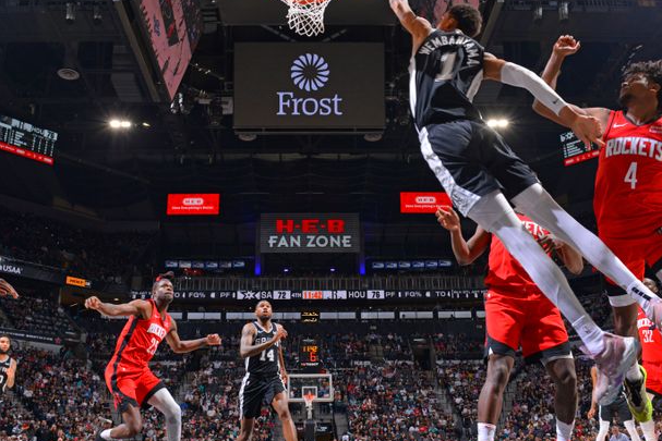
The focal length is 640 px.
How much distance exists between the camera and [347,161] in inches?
1256

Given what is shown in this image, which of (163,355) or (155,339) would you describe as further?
(163,355)

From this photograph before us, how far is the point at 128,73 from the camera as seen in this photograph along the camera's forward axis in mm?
19927

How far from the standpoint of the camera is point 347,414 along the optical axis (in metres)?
26.0

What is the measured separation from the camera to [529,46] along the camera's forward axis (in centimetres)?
2019

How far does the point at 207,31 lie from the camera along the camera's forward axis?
62.6 feet

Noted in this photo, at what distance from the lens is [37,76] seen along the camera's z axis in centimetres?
2115

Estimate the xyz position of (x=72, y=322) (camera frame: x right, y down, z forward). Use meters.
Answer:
(-12.75, 5.05, 31.32)

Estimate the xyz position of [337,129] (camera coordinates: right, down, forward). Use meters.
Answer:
(0.17, -2.45, 17.04)

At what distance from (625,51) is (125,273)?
1026 inches

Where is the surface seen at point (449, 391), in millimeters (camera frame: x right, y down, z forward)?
(5269, 7597, 28751)

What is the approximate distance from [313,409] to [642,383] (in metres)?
20.9

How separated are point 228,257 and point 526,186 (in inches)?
1363

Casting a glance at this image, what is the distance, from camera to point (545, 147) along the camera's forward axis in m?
30.7

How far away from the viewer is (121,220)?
36.7 meters

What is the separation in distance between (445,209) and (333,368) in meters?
26.3

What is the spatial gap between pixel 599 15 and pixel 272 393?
42.4 ft

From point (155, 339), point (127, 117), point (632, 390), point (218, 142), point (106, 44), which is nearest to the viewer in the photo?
point (632, 390)

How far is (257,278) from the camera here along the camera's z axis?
34.3m

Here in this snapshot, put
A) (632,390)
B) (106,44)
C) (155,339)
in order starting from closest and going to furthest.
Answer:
(632,390) < (155,339) < (106,44)

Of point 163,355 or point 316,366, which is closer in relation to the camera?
point 316,366

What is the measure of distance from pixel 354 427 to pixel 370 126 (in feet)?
42.3

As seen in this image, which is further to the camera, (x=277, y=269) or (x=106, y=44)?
(x=277, y=269)
